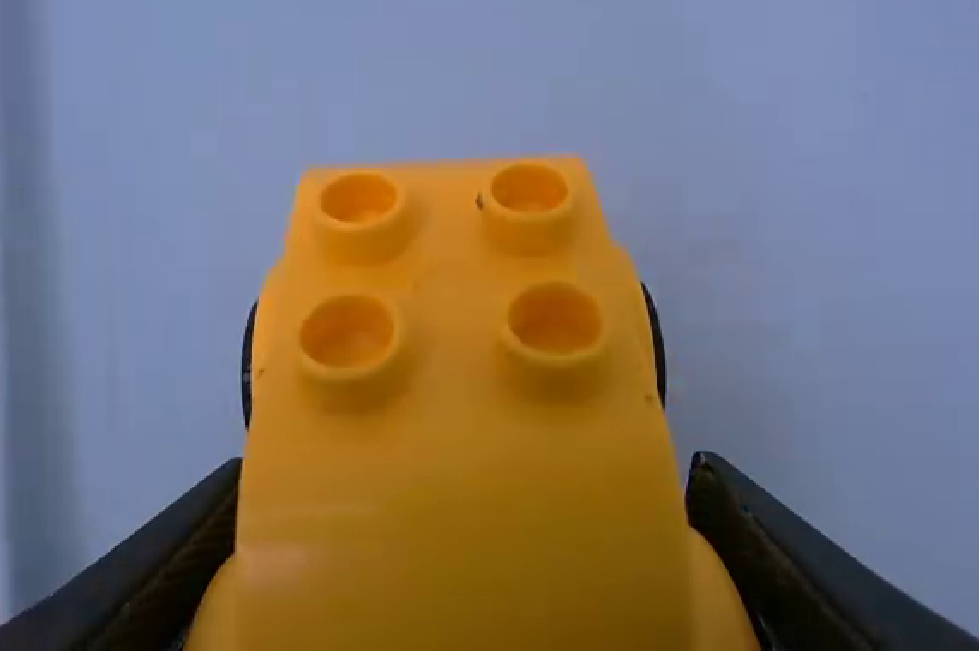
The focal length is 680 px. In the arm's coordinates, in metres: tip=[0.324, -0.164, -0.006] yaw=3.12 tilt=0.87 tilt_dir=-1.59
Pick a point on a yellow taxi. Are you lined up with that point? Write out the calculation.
Yellow taxi: pixel (456, 377)
Going straight down, the gripper lands at: (471, 494)
Error right in the picture ≈ 0.000 m
Error up in the picture ≈ 0.008 m
Picture right, in the arm's axes = (cos(yaw), sin(yaw)) = (cos(3.12), sin(3.12)) = (-1.000, 0.022)
Picture up, in the arm's axes = (-sin(yaw), cos(yaw)) = (-0.022, -1.000)
Move = error right × picture right + error up × picture up = 0.000 × (-1.000, 0.022) + 0.008 × (-0.022, -1.000) = (0.000, -0.008) m
New position = tip + move = (0.324, -0.164) + (0.000, -0.008) = (0.324, -0.172) m
Distance to move = √(0.000² + (-0.008)²) = 0.008 m
Lined up (within 0.02 m)? 0.008 < 0.02, so yes
